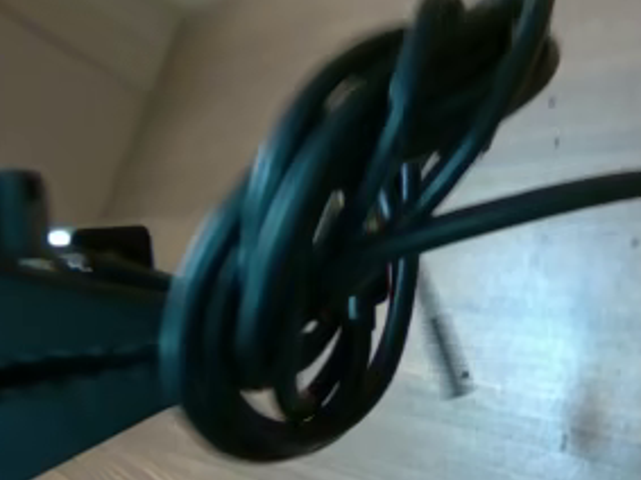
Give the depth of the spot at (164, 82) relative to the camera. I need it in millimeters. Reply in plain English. The range from the camera to the spot at (164, 82) is 923 millimeters.
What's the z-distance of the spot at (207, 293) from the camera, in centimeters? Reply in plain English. The distance between the lens and the spot at (207, 293) is 12.8 centimeters.
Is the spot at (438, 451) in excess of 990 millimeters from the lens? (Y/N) N
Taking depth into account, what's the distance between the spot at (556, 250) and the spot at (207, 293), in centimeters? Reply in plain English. Between the spot at (556, 250) and the spot at (207, 293), the distance is 30.5 centimeters.
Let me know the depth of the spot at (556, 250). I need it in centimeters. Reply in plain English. The z-distance from the camera to the spot at (556, 250) is 39.5 centimeters.
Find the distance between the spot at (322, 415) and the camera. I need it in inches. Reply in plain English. The depth of the spot at (322, 415) is 5.8 inches.
